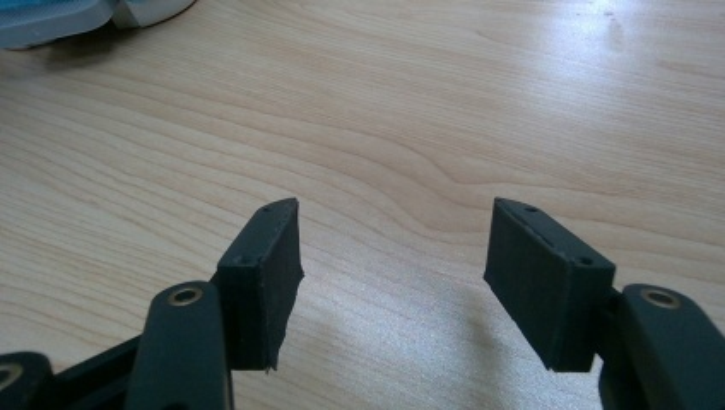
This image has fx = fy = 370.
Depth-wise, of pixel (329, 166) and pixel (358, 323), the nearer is pixel (358, 323).
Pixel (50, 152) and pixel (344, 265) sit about 16.3 centimeters from each other.
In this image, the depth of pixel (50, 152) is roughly 18.3 centimeters.
